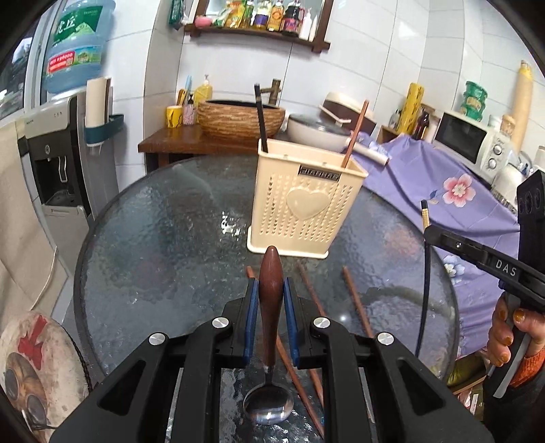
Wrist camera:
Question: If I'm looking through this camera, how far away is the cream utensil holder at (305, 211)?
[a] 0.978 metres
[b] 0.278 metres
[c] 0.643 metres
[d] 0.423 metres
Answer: [b] 0.278 metres

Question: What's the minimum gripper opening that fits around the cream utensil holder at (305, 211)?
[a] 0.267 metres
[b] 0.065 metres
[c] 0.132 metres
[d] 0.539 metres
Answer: [c] 0.132 metres

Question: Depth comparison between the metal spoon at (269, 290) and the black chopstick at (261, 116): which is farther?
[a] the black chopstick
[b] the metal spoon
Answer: [a] the black chopstick

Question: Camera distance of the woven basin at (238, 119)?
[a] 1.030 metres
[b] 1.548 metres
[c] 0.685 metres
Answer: [c] 0.685 metres

